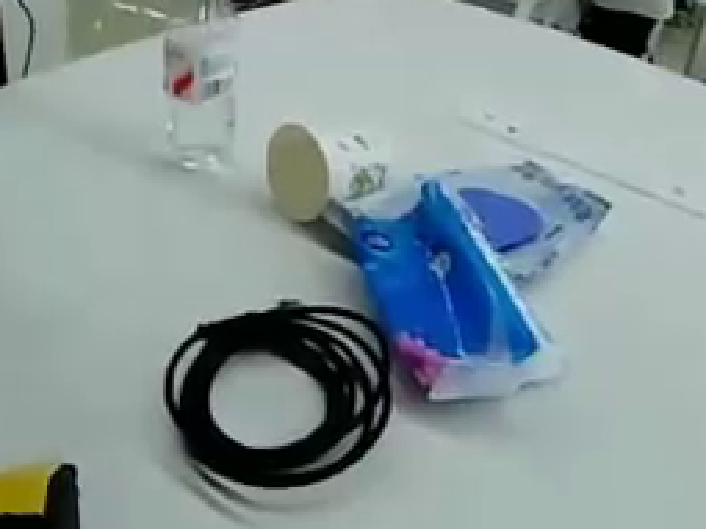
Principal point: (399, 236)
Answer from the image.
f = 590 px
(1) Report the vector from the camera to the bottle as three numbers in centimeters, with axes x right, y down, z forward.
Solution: (-15.5, -12.9, 41.5)
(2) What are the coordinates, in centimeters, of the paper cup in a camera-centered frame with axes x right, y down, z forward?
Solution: (-6.5, -3.5, 40.4)
